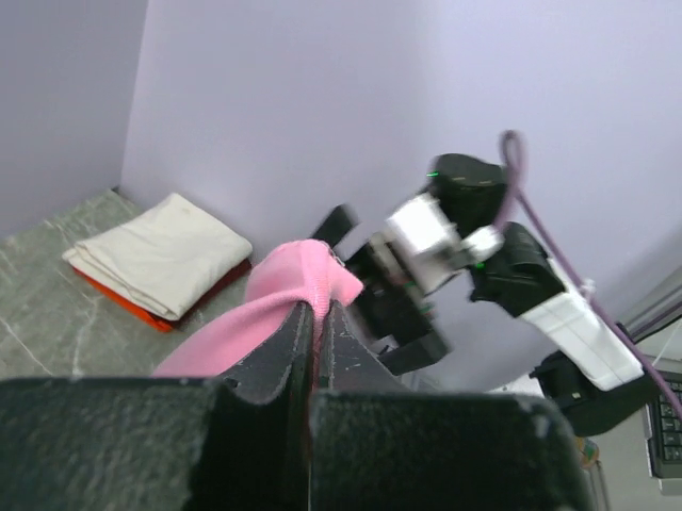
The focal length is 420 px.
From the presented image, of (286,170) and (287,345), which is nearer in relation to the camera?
(287,345)

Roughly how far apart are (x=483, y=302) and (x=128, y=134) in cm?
80.6

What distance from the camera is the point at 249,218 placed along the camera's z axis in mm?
883

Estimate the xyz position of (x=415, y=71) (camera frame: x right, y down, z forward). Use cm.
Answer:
(11.8, -29.1, 64.6)

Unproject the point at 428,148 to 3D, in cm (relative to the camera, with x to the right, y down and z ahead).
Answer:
(15.0, -18.4, 69.9)

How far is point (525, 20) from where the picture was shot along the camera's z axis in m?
0.572

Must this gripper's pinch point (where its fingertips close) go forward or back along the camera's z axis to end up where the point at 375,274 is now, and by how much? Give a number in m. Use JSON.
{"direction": "forward", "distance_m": 0.196}

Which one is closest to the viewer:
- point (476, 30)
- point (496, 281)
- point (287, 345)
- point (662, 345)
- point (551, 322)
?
point (287, 345)

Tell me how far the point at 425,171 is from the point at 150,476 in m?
0.729

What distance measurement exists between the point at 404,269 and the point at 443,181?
3.12 inches

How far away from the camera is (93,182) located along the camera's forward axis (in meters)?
0.856

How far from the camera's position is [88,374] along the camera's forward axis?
0.620 m

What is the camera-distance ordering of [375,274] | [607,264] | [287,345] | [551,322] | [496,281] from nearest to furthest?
[287,345], [375,274], [496,281], [551,322], [607,264]

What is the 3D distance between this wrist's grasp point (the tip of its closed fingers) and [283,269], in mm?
23

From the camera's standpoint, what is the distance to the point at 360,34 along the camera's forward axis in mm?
642

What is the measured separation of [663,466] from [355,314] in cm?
53.6

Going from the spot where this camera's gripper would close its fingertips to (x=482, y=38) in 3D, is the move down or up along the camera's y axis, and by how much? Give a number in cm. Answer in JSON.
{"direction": "up", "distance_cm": 33.5}

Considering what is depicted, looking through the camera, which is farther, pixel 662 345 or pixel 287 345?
pixel 662 345

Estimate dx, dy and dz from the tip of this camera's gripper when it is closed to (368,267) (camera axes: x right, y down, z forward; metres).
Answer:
(0.030, -0.010, 0.199)

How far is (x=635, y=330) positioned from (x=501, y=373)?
26.4cm

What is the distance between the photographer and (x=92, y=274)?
69.4 cm

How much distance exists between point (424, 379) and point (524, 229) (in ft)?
1.944

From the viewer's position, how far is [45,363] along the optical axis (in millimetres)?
603

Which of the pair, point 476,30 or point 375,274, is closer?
point 375,274

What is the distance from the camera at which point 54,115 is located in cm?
67.6

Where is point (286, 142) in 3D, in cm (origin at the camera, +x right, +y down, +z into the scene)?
(-9.9, -21.5, 77.0)

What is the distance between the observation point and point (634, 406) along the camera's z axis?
1.545 ft
